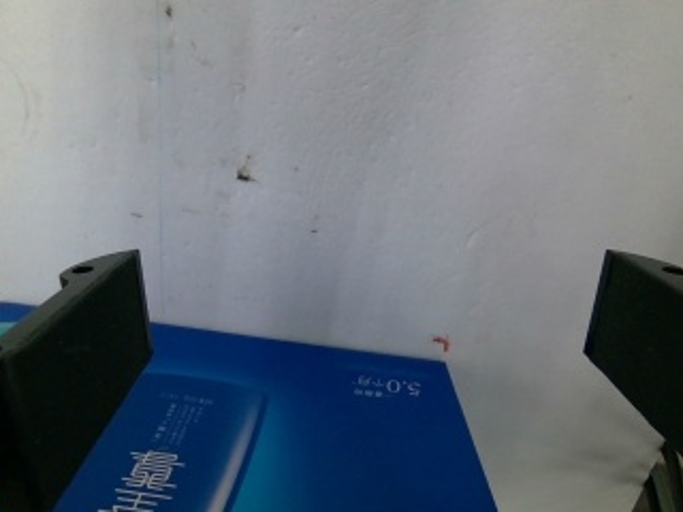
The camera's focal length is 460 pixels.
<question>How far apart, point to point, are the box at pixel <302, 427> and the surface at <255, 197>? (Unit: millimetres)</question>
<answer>108</answer>
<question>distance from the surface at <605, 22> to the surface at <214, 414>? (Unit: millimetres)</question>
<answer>233</answer>
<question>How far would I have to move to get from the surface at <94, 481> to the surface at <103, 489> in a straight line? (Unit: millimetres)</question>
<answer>5</answer>
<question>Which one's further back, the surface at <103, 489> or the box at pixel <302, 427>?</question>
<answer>box at pixel <302, 427></answer>
